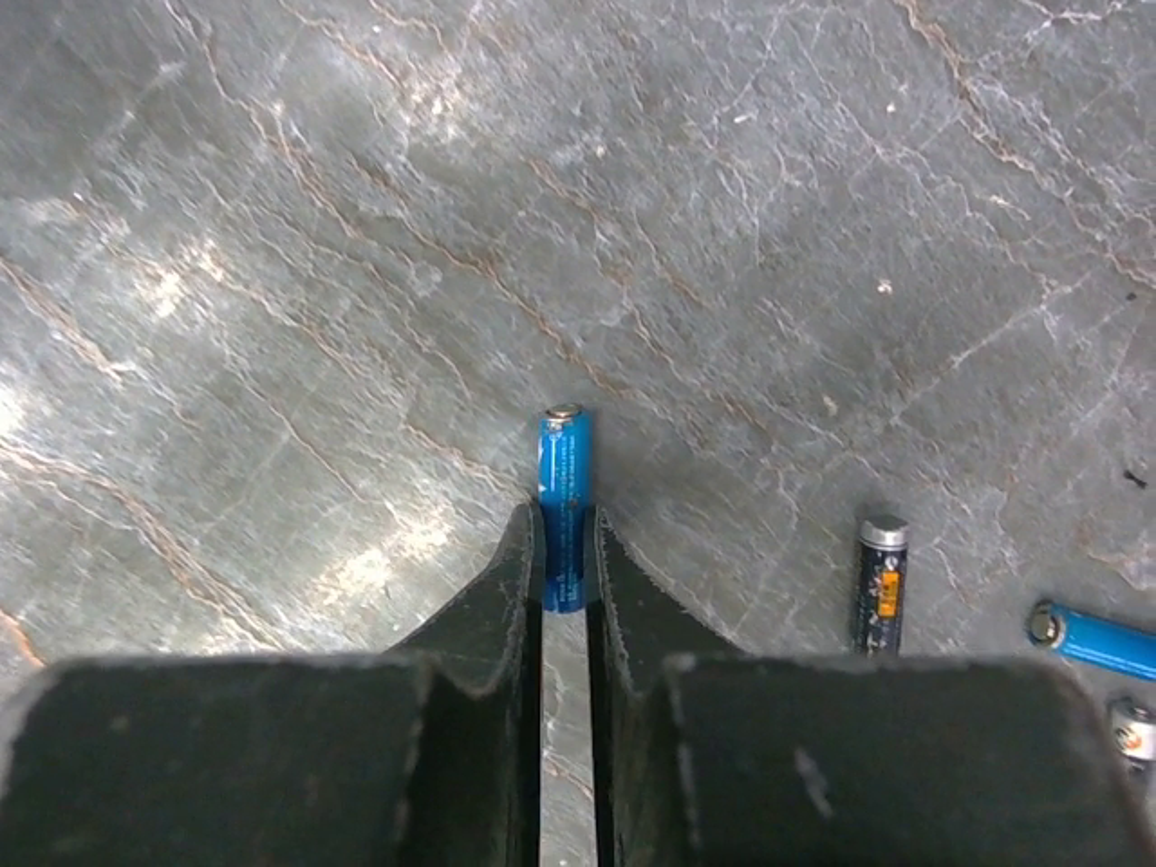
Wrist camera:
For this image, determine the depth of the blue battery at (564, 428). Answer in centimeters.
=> ~14.1 cm
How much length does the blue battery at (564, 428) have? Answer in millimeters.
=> ~42 mm
